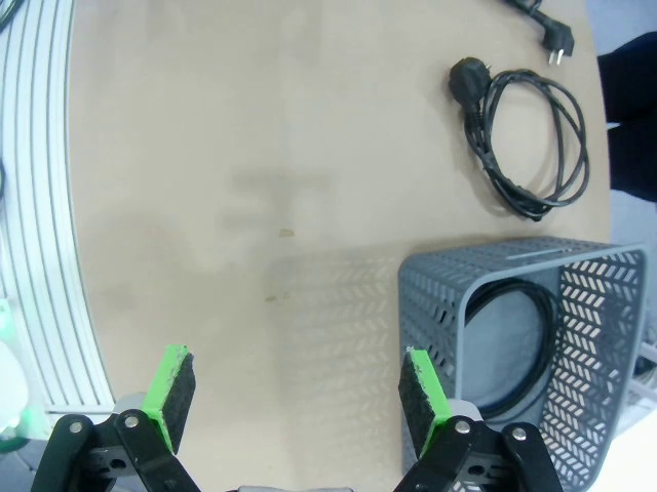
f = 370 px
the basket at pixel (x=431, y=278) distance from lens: 270 mm
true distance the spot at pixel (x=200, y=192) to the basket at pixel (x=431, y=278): 196 mm
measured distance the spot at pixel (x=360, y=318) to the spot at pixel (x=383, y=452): 167 mm
